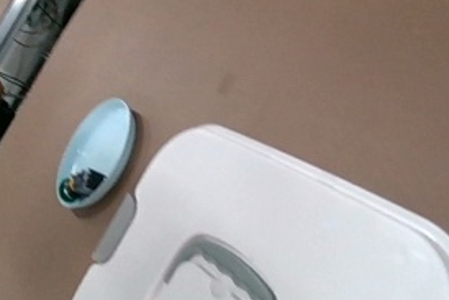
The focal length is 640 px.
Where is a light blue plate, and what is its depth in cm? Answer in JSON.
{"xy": [99, 151], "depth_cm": 99.6}
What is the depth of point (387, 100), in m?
0.592
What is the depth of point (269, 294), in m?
0.383
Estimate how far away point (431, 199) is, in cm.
50.8
